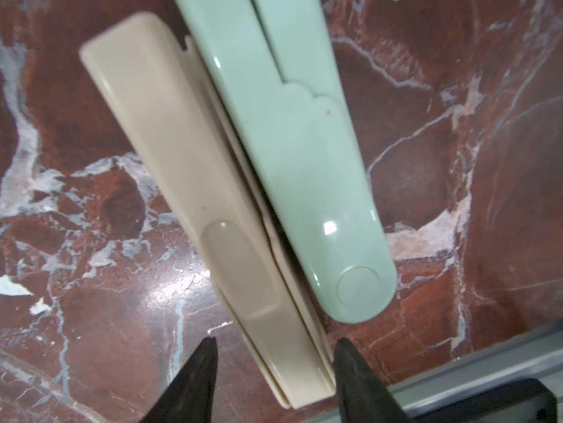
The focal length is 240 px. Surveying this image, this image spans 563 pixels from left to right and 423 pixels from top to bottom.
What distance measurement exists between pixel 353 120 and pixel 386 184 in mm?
31

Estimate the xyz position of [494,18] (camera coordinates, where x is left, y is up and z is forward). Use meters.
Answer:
(-0.079, 0.067, 0.092)

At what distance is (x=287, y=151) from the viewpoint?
7.5 cm

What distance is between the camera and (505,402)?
146mm

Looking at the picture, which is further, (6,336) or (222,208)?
(6,336)

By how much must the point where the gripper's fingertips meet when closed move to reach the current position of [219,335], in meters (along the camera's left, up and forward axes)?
(0.031, -0.010, 0.030)

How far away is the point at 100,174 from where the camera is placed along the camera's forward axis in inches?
3.75

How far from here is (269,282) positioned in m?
0.080

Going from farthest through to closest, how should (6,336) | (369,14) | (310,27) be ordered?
(6,336) → (369,14) → (310,27)

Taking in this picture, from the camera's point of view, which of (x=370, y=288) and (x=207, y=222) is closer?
(x=207, y=222)

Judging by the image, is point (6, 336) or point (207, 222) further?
point (6, 336)

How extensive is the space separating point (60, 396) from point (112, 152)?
0.450 ft

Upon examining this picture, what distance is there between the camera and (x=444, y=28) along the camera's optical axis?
9.1cm

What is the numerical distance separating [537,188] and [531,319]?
0.075 m

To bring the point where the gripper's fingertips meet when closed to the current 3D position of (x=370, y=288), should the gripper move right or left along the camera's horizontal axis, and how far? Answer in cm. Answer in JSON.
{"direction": "right", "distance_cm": 3.7}

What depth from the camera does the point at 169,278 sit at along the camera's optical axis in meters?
0.112

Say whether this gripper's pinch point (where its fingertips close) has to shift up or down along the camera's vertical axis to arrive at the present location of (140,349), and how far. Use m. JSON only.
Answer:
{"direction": "down", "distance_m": 0.018}

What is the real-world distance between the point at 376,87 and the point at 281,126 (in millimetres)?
49

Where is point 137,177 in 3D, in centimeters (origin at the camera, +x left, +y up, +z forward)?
(6.1, 1.3, 9.7)

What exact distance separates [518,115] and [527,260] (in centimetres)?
7.1

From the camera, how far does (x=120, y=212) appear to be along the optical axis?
0.101m

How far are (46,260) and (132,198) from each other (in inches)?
2.01

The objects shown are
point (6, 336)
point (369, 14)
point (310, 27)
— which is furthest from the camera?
point (6, 336)

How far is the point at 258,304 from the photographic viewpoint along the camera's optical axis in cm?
8.2

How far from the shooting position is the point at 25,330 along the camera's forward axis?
0.114 metres

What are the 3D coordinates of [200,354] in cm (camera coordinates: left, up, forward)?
(2.8, -4.7, 8.1)

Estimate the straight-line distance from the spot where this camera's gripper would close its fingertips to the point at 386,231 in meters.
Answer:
0.070
